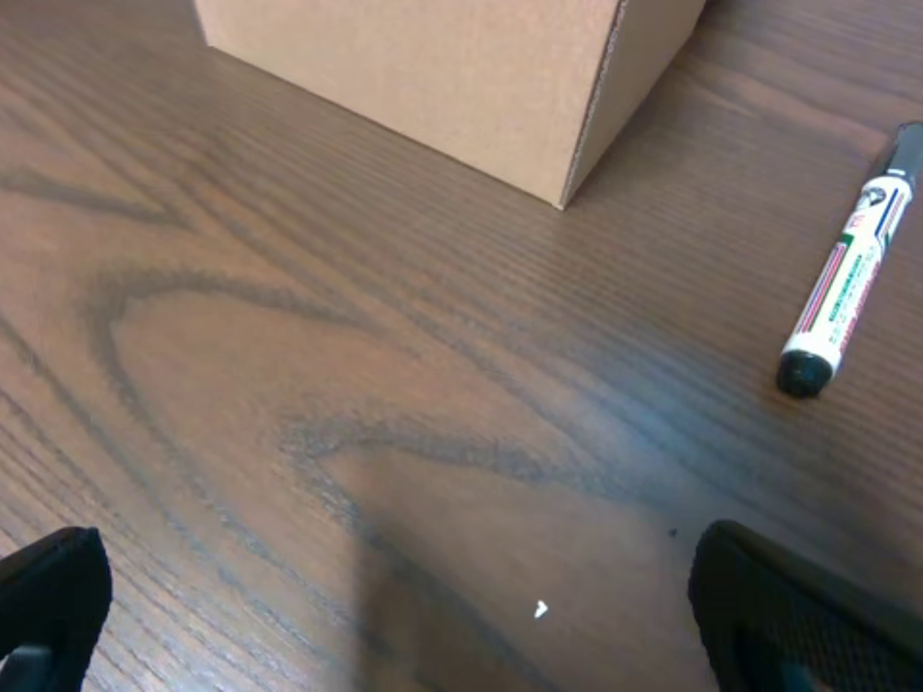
(1) Taking the marker seen at column 810, row 362 as reference, does the box seen at column 510, row 79 lie to the right or left of it in the picture?
Solution: left
(2) In this photo, would you say the marker seen at column 810, row 362 is down or up from the box seen at column 510, row 79?
Solution: down
